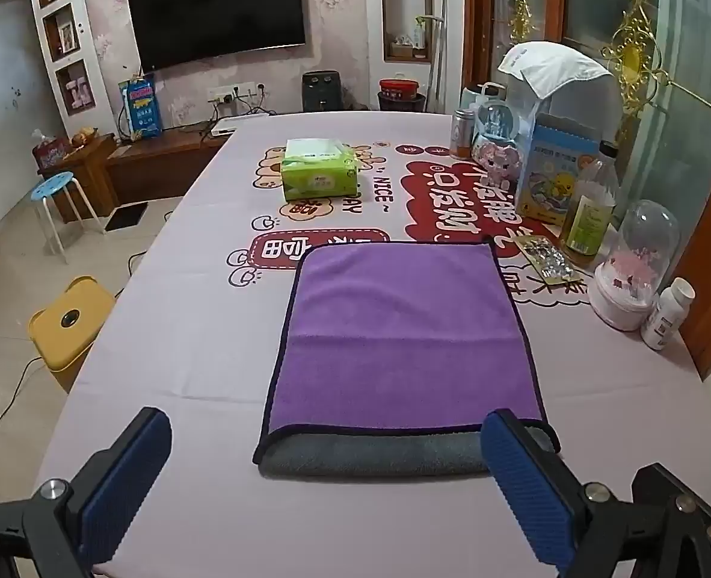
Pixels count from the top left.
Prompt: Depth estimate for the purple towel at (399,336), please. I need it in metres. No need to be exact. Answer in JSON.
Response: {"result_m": 0.43}

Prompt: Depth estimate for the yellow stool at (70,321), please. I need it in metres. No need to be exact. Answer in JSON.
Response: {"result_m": 0.85}

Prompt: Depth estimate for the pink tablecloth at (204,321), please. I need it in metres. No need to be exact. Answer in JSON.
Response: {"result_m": 0.45}

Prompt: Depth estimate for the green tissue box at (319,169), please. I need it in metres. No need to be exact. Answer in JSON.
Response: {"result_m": 0.62}

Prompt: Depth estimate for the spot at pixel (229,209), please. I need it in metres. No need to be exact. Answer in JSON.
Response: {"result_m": 0.65}

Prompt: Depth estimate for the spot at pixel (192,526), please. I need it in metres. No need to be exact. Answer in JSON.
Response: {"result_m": 0.27}

